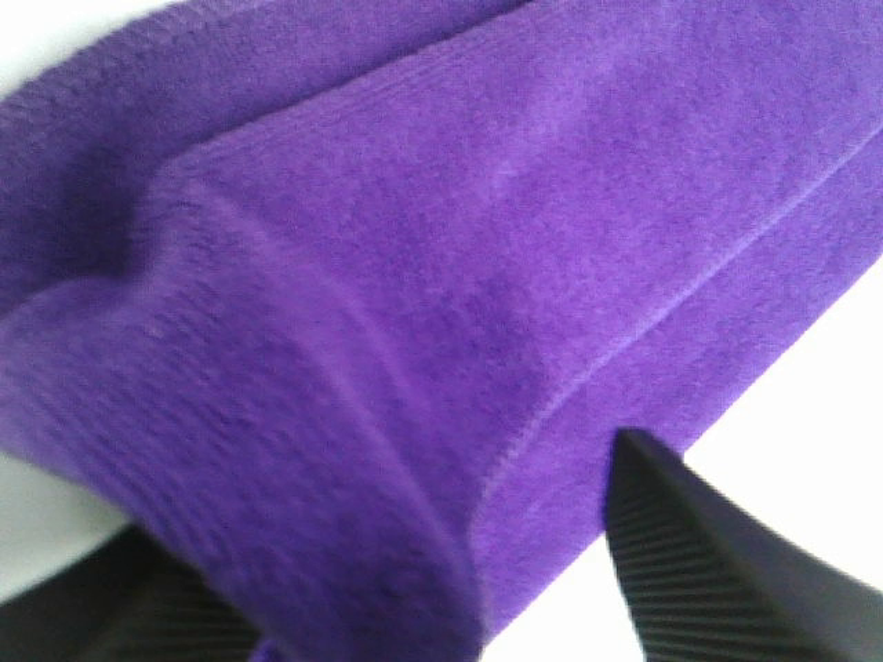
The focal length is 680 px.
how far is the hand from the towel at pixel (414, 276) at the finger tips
Approx. 36 millimeters
